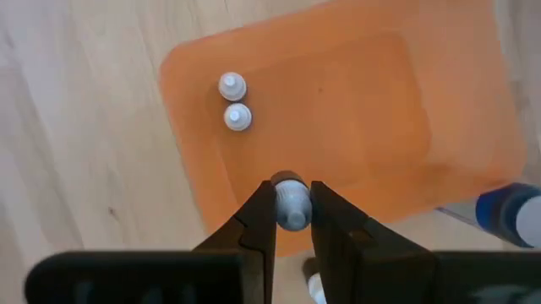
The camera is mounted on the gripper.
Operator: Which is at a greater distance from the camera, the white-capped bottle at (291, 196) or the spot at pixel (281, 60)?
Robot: the spot at pixel (281, 60)
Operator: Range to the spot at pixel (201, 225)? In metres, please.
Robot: ~0.216 metres
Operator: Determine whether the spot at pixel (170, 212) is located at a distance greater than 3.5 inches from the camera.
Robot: yes
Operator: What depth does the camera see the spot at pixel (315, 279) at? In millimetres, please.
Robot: ~198 millimetres
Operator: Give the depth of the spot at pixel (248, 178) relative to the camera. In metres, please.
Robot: ~0.215 metres
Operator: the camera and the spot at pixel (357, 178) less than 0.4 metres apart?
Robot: yes
